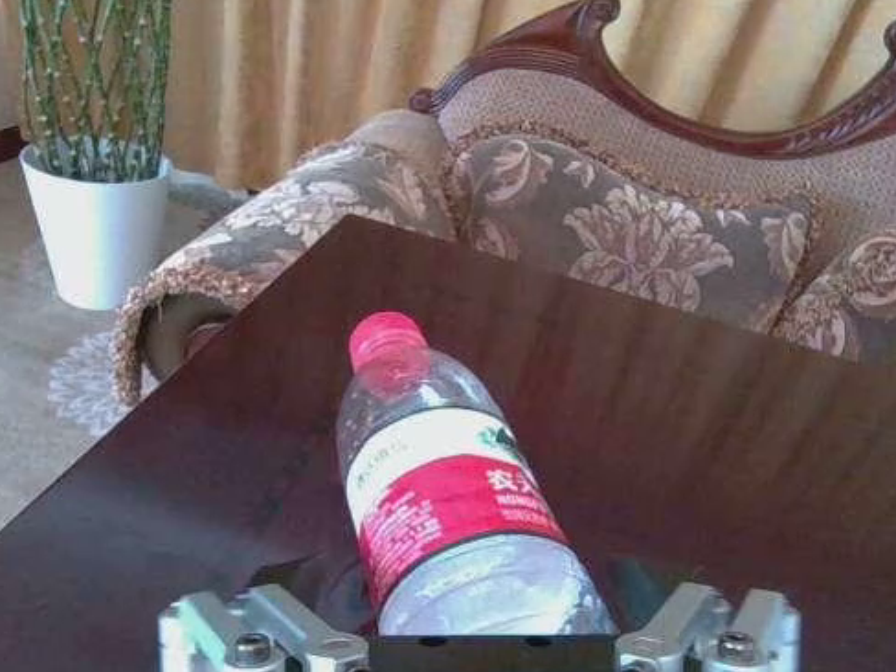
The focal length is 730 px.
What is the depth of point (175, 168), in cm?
239.3
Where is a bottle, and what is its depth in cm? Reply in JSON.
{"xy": [463, 553], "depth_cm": 19.3}
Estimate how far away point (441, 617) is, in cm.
18.6
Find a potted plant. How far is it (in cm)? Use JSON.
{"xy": [96, 11], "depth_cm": 153.0}
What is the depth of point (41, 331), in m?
1.701
